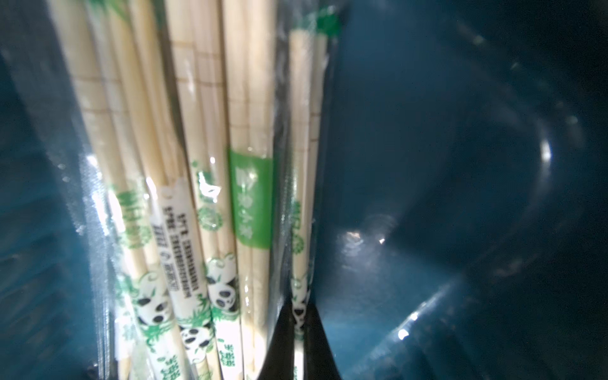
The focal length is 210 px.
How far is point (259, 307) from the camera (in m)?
0.075
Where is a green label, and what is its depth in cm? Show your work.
Location: (250, 169)
Edges: (251, 156), (251, 246)
Apparent size = 246 - 156 = 90 px
True size ~ 2.6 cm
Depth = focal length * true size / apparent size = 210 * 2.6 / 90 = 6.1 cm
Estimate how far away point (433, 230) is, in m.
0.066
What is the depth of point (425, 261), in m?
0.071
